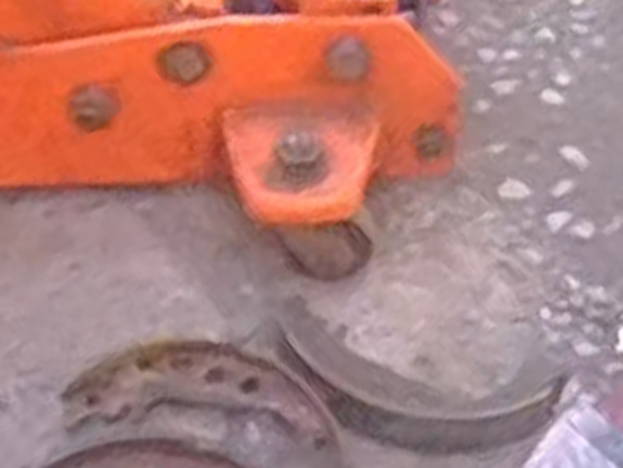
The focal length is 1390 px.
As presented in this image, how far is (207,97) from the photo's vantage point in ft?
2.741

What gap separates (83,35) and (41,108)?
61mm

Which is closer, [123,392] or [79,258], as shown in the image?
[123,392]

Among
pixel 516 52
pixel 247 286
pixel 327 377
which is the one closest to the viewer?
pixel 327 377

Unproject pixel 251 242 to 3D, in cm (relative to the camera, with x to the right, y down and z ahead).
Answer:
(-3.8, 0.5, 88.2)

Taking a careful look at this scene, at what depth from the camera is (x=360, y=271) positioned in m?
0.866

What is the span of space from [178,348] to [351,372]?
10.1 centimetres

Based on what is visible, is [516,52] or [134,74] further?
[516,52]

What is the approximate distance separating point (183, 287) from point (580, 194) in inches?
10.62

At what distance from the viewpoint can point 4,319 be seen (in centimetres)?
86.4

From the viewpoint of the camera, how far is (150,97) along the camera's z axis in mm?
837

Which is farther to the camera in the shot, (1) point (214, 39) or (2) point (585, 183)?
(2) point (585, 183)

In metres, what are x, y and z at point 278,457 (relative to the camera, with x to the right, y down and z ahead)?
(-0.018, 0.126, 0.790)

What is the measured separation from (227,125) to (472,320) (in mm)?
190

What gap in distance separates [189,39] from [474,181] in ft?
0.753

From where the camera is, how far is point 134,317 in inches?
33.64

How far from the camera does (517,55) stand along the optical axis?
995 mm

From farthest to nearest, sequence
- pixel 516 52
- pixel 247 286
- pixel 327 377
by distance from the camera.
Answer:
pixel 516 52 > pixel 247 286 > pixel 327 377

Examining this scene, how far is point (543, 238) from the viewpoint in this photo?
0.895 m

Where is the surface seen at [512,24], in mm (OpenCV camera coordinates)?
(148, -154, 1013)

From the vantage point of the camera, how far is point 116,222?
2.956ft

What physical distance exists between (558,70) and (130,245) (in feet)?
1.085

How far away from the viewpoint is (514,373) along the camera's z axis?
821 mm
